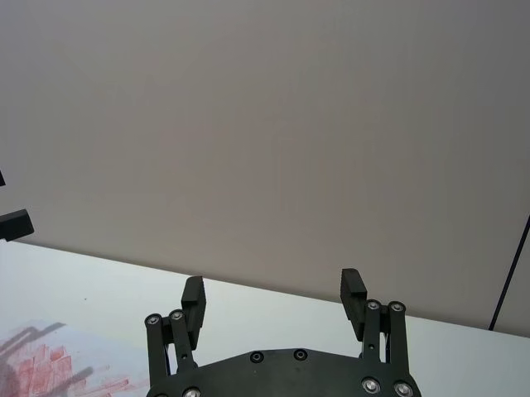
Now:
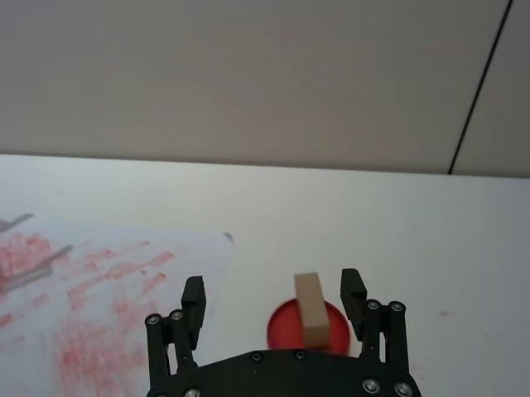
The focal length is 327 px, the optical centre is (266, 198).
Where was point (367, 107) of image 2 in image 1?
[402, 253]
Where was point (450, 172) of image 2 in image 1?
[490, 328]
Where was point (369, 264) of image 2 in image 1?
out of view
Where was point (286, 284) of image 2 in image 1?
out of view
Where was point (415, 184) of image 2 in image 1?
[452, 340]
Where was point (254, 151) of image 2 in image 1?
[285, 279]
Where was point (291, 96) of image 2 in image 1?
[328, 234]
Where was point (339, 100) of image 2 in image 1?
[375, 244]
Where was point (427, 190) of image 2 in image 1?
[466, 350]
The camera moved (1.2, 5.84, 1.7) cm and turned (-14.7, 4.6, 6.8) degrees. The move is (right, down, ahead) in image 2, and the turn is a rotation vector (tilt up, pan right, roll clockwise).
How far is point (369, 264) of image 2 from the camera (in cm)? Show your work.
Same point in image 1: out of view, so can't triangulate
Estimated depth ~ 31.4 cm
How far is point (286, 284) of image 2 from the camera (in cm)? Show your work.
Same point in image 1: out of view, so can't triangulate
Estimated depth ~ 29.3 cm
